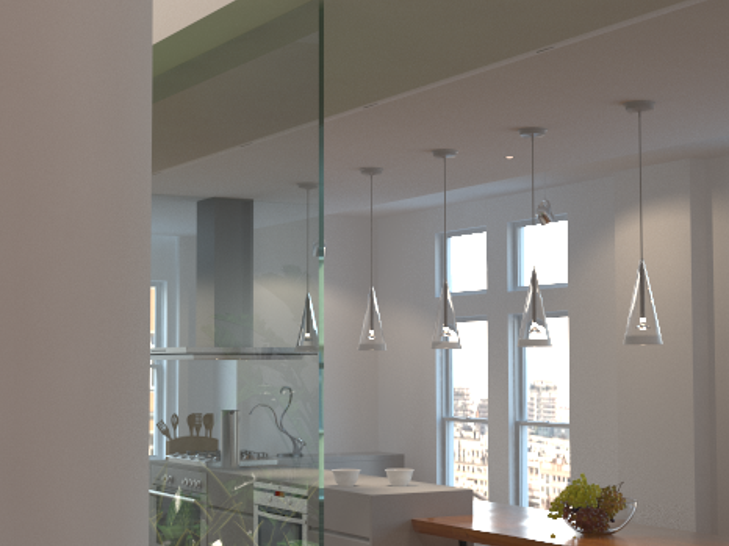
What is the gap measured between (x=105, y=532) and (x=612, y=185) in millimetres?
7595

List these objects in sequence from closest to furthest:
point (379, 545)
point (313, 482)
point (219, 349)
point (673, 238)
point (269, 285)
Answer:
point (313, 482)
point (269, 285)
point (219, 349)
point (379, 545)
point (673, 238)

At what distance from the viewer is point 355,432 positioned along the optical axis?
1163cm

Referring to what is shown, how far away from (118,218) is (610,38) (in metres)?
2.90

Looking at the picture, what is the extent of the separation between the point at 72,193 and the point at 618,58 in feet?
10.7

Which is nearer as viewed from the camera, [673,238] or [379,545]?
[379,545]

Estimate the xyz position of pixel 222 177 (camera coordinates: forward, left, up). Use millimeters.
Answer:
(3488, 356, 240)

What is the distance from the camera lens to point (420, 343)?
11.2 m

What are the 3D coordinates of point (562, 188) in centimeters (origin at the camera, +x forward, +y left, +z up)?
(968, -138, 59)

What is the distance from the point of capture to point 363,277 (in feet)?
38.5

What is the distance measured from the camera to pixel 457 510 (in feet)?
22.7

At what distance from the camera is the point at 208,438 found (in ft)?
11.5

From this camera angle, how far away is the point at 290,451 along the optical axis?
3122 millimetres

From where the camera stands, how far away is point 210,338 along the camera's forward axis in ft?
11.6

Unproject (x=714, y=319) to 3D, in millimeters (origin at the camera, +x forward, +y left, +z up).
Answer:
(8366, -2110, -284)

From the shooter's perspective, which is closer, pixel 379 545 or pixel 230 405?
pixel 230 405

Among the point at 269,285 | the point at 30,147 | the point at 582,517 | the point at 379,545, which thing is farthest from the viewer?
the point at 379,545

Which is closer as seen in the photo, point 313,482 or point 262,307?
point 313,482

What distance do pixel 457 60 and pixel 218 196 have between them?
75cm

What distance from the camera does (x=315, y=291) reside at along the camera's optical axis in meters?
3.04

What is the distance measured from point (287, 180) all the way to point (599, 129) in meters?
3.40

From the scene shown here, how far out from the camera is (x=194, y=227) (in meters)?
3.63

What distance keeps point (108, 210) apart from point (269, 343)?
4.18ft
